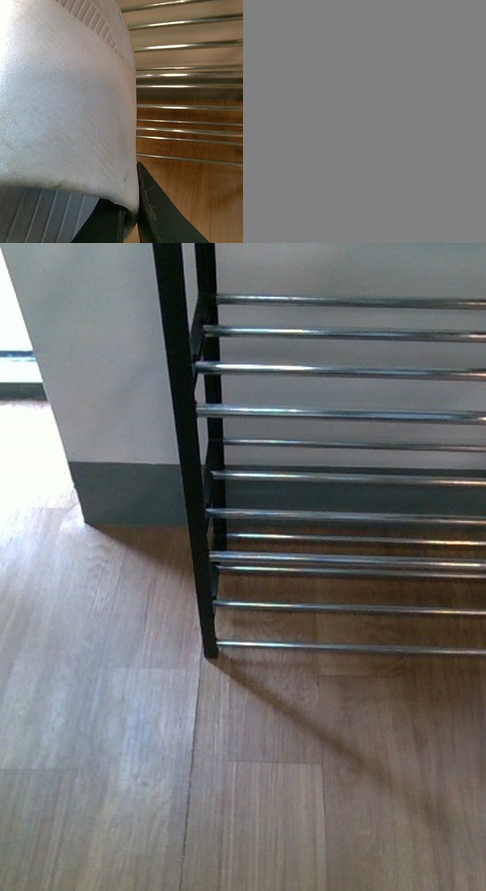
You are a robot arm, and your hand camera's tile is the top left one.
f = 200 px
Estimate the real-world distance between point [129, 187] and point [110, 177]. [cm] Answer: Close to 1.1 centimeters.
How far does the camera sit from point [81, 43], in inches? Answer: The depth is 3.1 inches.
